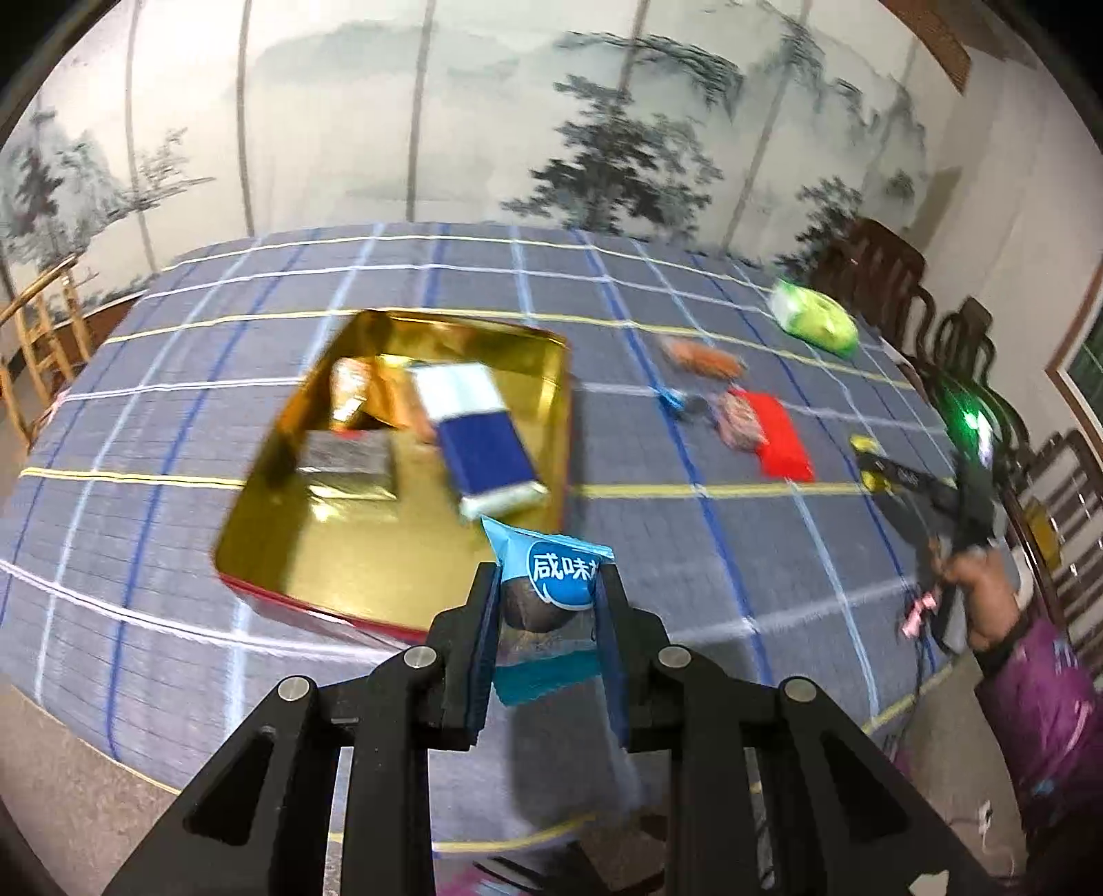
Question: In a per-half count of items, which half's total, right or left, does the gold tin at x=385, y=557 add to?
Answer: left

Question: Measured horizontally, which side edge of the photo is a longer distance from the gold tin at x=385, y=557: right or left?
Answer: right

